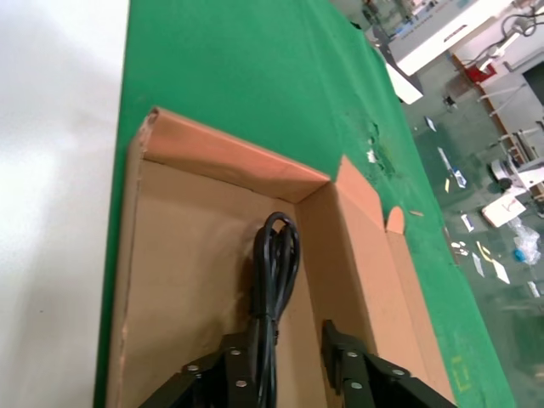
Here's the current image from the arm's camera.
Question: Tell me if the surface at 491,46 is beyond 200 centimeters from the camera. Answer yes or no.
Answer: yes

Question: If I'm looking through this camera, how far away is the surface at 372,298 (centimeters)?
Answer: It's roughly 30 centimeters from the lens.

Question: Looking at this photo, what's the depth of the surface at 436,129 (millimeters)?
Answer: Approximately 3790 millimeters.

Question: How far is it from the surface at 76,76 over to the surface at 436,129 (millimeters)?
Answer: Best guess: 4153 millimeters.

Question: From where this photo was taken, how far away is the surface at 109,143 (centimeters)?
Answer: Close to 23 centimeters.

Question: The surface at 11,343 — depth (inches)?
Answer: Estimated at 6 inches.

